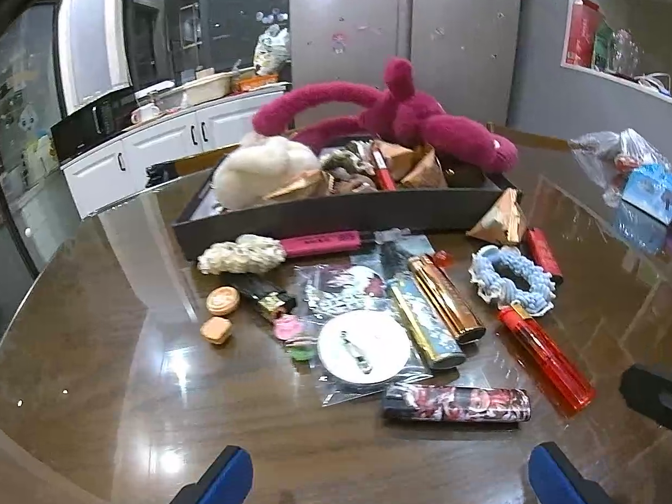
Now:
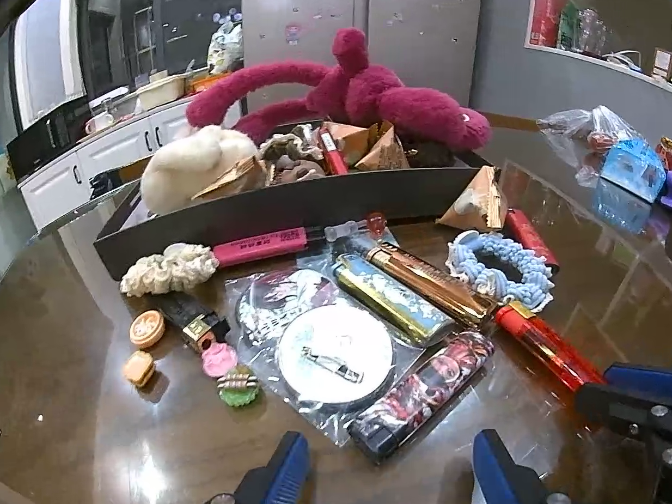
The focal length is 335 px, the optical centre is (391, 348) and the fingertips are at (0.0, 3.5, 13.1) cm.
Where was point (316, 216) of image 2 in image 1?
[367, 222]
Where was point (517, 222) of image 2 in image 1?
[534, 238]
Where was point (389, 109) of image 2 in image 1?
[431, 134]
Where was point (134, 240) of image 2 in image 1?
[210, 228]
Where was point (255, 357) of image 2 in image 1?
[318, 327]
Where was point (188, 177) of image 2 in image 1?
[259, 179]
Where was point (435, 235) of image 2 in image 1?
[465, 244]
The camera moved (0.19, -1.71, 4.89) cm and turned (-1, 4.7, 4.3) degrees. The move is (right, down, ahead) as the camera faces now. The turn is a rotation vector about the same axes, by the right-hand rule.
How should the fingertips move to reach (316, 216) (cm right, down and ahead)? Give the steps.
In image 1: (367, 222)
Lens distortion: too large to triangulate
Depth by eye: about 21.4 cm
Right of the camera: about -5.2 cm
Down from the camera: about -9.1 cm
From the fingertips = (right, down, depth) - fingertips = (-5.2, -9.1, 21.4) - (0.0, 3.5, 13.1) = (-5.2, -12.6, 8.3) cm
Is that point where the fingertips would close? no
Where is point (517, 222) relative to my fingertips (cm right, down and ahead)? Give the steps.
In image 1: (534, 238)
Lens distortion: too large to triangulate
Depth by eye: about 23.3 cm
Right of the camera: about 9.8 cm
Down from the camera: about -9.8 cm
From the fingertips = (right, down, depth) - fingertips = (9.8, -9.8, 23.3) - (0.0, 3.5, 13.1) = (9.8, -13.3, 10.2) cm
Is that point where the fingertips would close? no
